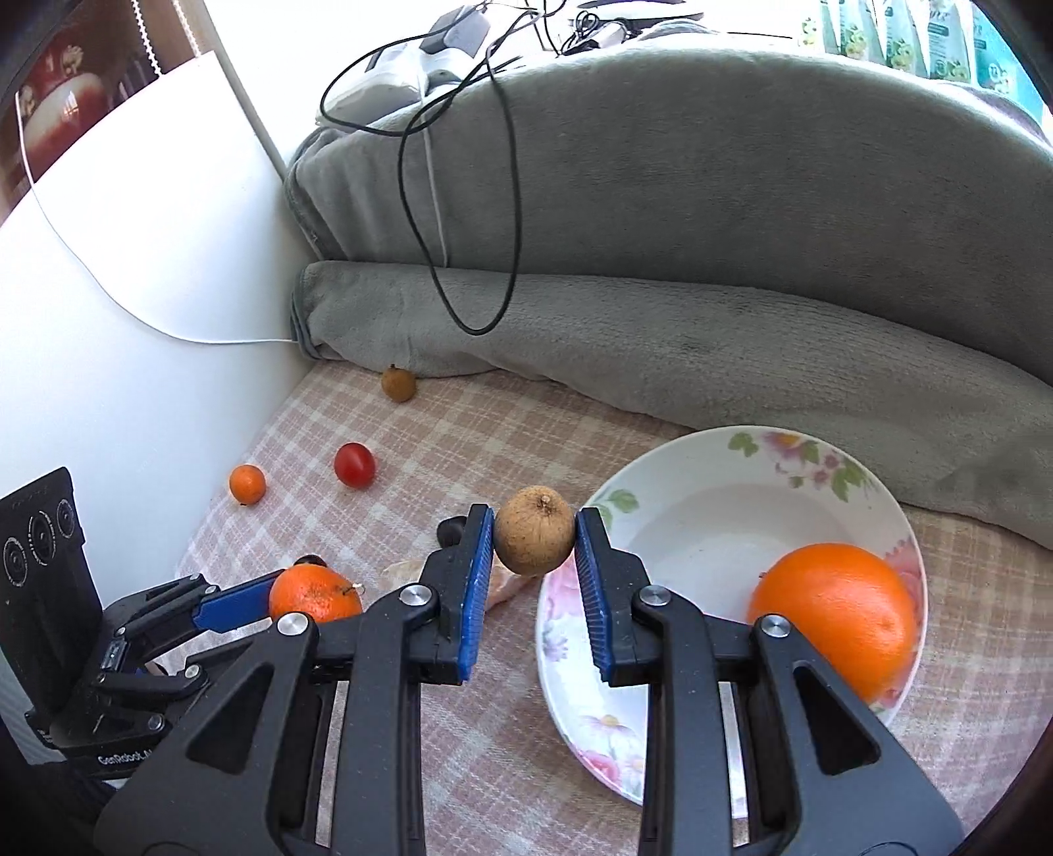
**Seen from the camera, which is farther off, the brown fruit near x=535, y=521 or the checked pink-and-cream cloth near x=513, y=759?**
The checked pink-and-cream cloth.

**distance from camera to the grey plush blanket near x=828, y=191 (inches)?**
4.8 inches.

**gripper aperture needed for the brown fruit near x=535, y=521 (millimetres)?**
23 millimetres.

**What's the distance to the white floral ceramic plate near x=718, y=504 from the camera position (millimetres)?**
180 millimetres.

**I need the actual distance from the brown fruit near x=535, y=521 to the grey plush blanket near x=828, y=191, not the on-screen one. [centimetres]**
18.3 centimetres.

